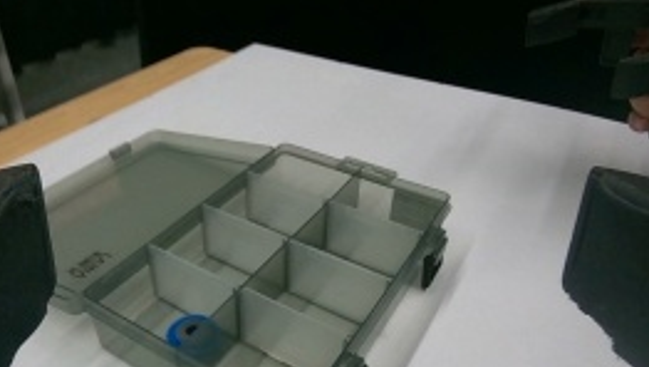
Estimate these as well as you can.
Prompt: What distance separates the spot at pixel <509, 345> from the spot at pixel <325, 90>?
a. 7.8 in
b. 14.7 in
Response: b

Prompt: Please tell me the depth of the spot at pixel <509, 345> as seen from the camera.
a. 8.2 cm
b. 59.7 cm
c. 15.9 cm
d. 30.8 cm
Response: d

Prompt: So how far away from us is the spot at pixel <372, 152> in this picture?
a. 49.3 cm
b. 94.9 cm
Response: a

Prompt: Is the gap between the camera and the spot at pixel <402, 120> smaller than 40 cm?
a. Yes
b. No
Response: b

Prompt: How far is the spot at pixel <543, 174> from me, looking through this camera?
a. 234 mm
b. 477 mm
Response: b

